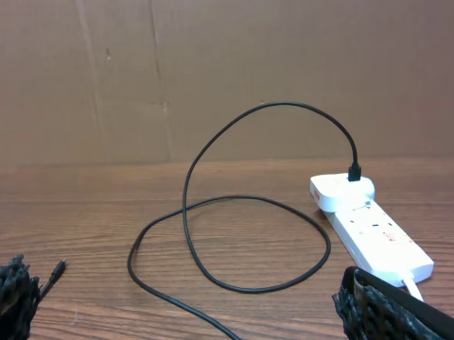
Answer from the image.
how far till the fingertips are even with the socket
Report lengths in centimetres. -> About 22 cm
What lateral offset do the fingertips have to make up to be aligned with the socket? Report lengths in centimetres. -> 21 cm right
